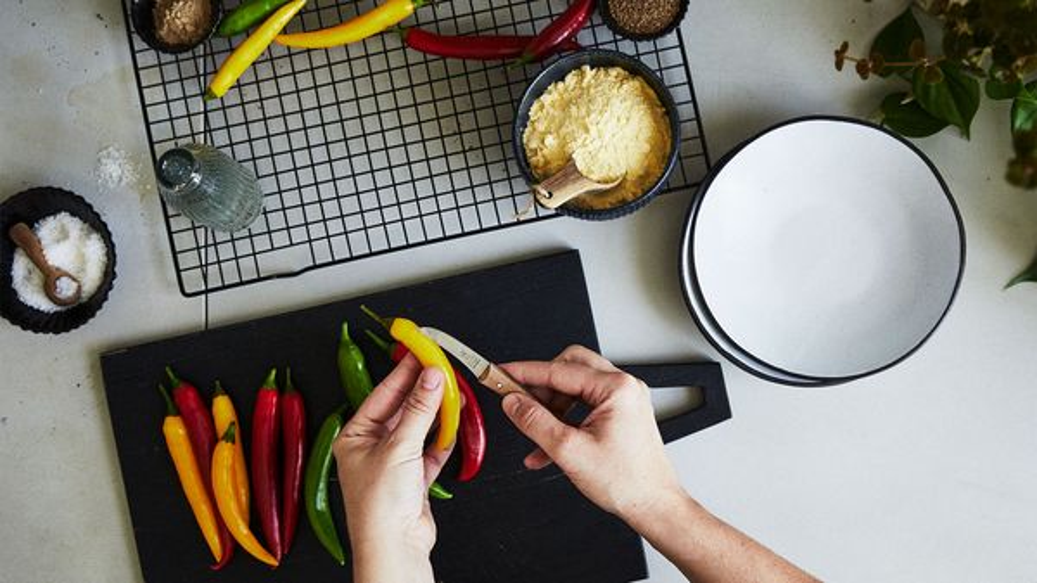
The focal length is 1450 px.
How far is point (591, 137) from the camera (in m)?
1.004
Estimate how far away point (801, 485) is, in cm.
108.7
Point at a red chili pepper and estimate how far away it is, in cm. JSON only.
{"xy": [201, 447], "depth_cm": 107.4}
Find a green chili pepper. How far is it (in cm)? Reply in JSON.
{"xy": [322, 485], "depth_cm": 106.5}
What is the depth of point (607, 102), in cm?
100.9
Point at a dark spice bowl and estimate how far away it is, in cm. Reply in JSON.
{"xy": [598, 63], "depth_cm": 102.5}
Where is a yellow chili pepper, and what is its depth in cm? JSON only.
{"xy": [190, 476], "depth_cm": 106.9}
